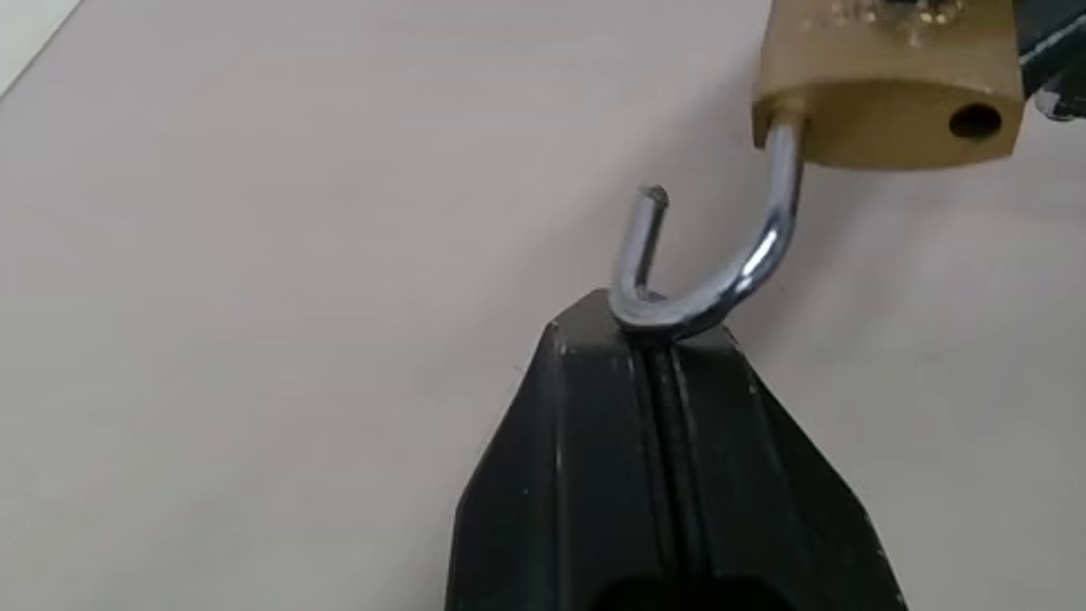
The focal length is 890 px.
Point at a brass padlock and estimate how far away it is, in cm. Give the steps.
Location: (891, 84)
Endpoints: (761, 59), (1018, 79)
Apparent size = √((1018 − 761)² + (79 − 59)²) = 258 px
Physical size ≈ 2.6 cm
Depth = focal length × physical size / apparent size = 890 × 2.6 / 258 = 9.0 cm
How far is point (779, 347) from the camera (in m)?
0.217
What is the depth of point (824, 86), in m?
0.092
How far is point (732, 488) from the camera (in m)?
0.065
